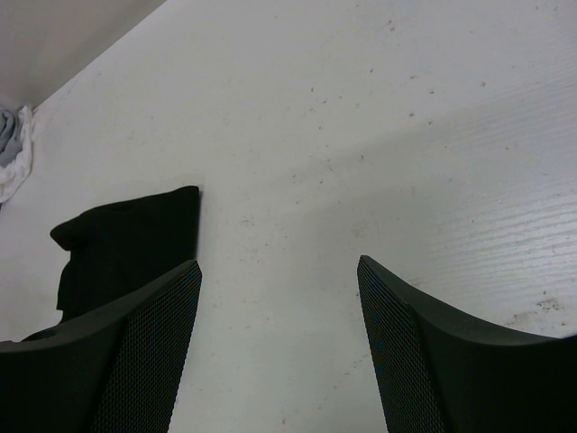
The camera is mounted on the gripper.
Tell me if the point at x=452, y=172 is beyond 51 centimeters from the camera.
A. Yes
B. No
B
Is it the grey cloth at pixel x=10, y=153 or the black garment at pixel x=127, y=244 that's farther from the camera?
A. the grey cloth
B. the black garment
A
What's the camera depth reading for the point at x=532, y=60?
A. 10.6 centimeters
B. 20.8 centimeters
B
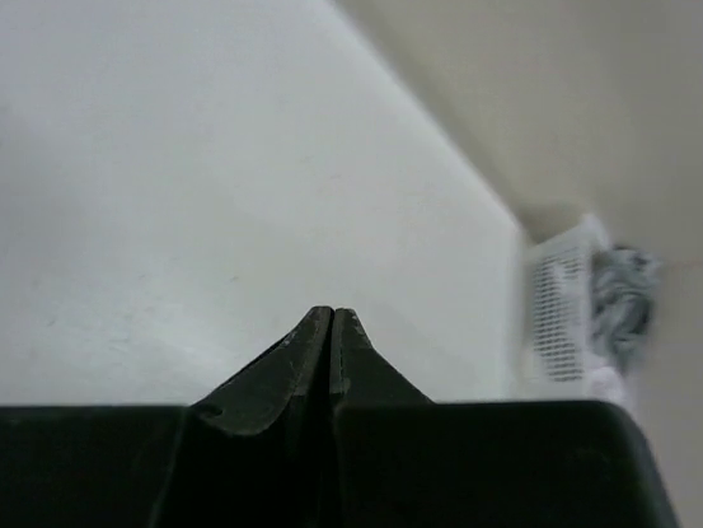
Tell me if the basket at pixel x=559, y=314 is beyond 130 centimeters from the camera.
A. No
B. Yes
A
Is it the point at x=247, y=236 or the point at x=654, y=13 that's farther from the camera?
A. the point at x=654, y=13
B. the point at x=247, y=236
A
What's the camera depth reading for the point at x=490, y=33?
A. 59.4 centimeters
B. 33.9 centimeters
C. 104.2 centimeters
A
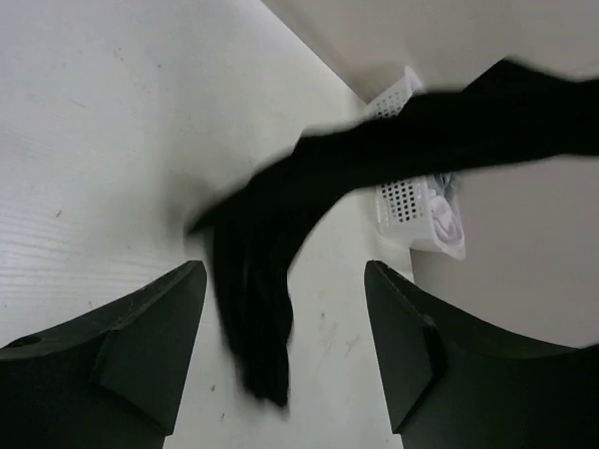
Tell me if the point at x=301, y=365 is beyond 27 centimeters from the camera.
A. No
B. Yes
B
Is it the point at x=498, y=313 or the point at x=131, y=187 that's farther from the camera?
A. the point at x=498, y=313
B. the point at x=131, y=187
A
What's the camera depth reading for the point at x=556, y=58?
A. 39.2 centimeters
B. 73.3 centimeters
B
